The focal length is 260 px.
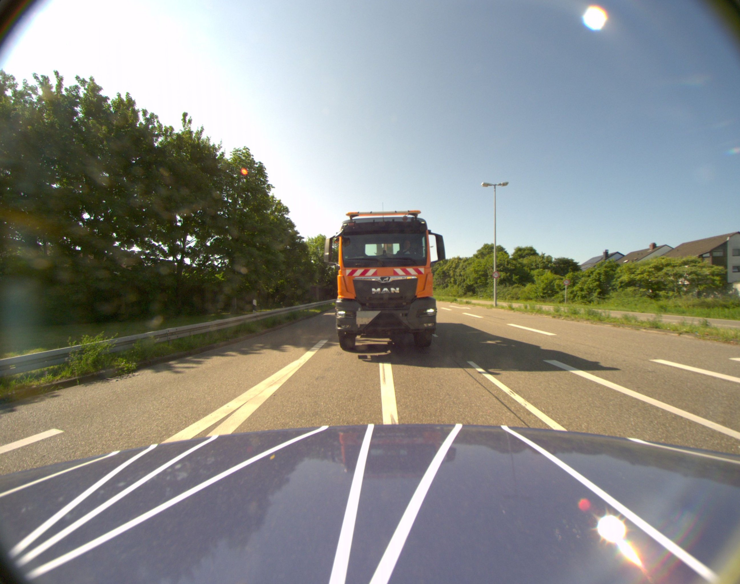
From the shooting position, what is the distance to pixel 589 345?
7.39m

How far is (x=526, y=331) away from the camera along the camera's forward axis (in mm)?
9935

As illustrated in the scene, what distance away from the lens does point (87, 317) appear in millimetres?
14363

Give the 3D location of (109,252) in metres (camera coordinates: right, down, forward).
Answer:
(-13.25, -2.12, 13.14)

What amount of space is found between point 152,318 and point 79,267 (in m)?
4.78

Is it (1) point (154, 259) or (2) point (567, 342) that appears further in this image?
(1) point (154, 259)

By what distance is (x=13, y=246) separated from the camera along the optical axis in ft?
37.7

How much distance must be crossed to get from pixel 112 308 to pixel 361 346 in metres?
16.8

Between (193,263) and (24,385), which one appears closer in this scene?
(24,385)

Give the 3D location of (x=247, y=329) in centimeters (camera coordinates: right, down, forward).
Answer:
(-471, 132, 987)

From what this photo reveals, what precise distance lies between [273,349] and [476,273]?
174ft

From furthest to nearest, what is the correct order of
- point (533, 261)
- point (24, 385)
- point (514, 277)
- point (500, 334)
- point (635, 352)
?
1. point (533, 261)
2. point (514, 277)
3. point (500, 334)
4. point (635, 352)
5. point (24, 385)

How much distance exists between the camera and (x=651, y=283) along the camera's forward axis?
24.3 metres

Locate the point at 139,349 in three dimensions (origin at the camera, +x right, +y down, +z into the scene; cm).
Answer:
(-559, 131, 627)

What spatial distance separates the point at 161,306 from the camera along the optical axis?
1632cm

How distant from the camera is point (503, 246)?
56.3 meters

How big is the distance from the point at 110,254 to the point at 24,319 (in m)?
5.26

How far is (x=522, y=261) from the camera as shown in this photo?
55802 millimetres

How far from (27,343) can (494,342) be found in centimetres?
1536

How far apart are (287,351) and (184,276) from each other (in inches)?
485

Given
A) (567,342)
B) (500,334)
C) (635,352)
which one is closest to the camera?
(635,352)

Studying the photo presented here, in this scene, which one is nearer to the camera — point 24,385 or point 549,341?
point 24,385

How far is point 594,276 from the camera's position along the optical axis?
28.4 metres
